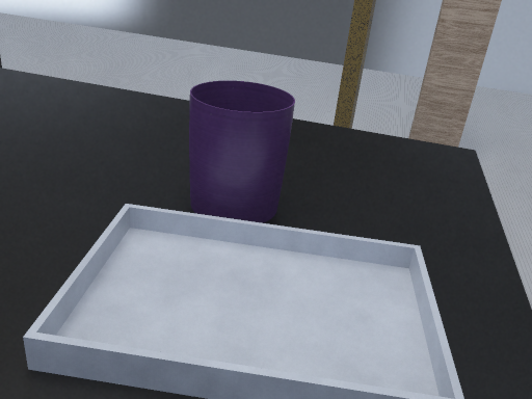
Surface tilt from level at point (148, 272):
0°
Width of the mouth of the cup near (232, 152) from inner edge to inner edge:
0.096 meters
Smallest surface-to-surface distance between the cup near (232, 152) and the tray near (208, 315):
0.029 meters
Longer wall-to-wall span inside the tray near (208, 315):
0.253 meters
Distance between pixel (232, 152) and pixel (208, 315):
0.152 meters
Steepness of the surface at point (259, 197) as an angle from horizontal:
87°
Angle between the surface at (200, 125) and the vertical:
1°
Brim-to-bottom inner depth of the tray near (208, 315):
0.021 meters
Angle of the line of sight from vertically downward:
62°
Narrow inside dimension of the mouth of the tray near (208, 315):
0.163 meters
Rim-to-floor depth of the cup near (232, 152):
0.113 meters
